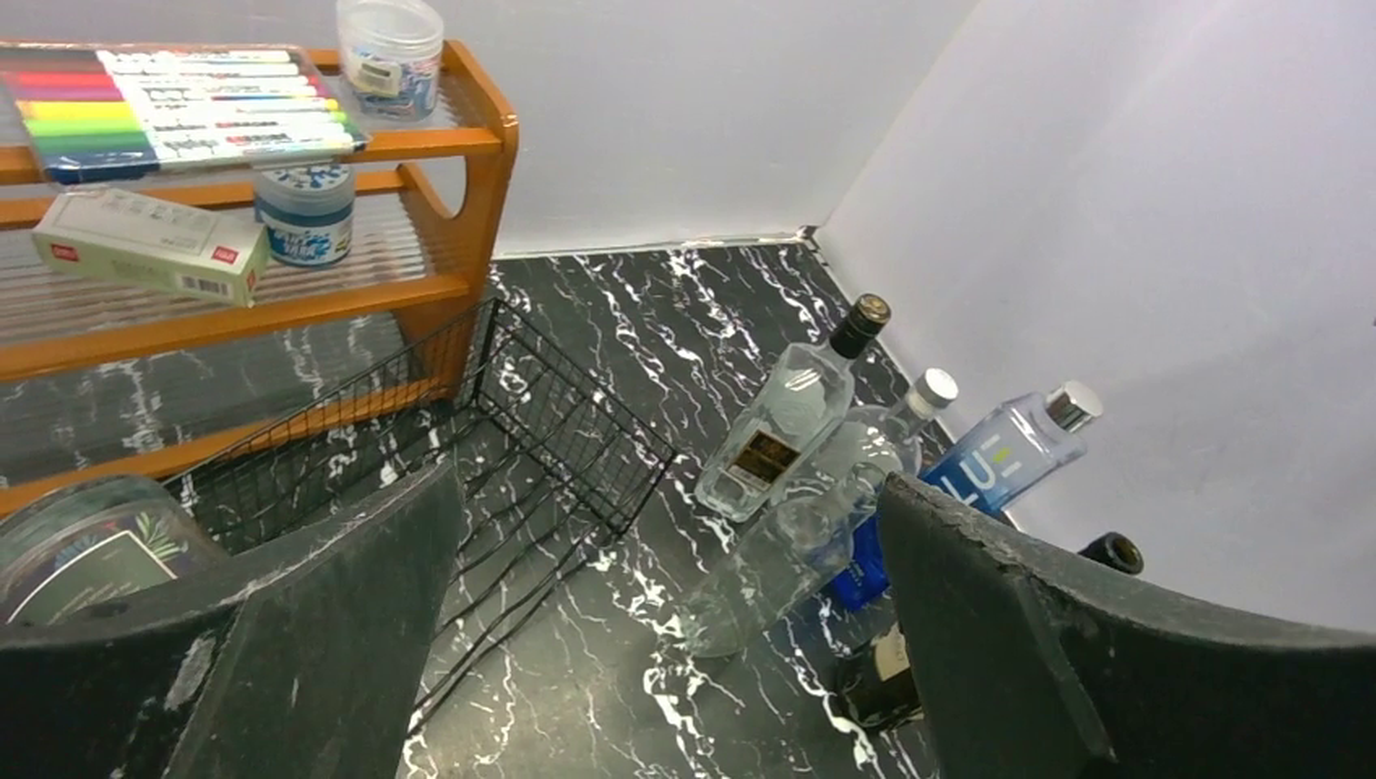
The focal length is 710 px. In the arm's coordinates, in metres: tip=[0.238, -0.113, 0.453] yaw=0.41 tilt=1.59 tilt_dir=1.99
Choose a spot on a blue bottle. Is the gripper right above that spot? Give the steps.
Blue bottle: at (1019, 445)
Spot straight below the gripper: below the picture
Error right in the picture ~ 0.347 m
Error up in the picture ~ 0.228 m
Picture right, in the arm's axes = (cos(yaw), sin(yaw)) = (cos(0.41), sin(0.41)) = (0.917, 0.399)
Picture up, in the arm's axes = (-sin(yaw), cos(yaw)) = (-0.399, 0.917)
Move = error right * picture right + error up * picture up = 0.347 * (0.917, 0.399) + 0.228 * (-0.399, 0.917) = (0.227, 0.348) m
Goal = tip + move = (0.238, -0.113) + (0.227, 0.348) = (0.465, 0.235) m
Length of the move = sqrt(0.227**2 + 0.348**2) = 0.415 m
Lined up (within 0.02 m)? 0.415 >= 0.02, so no
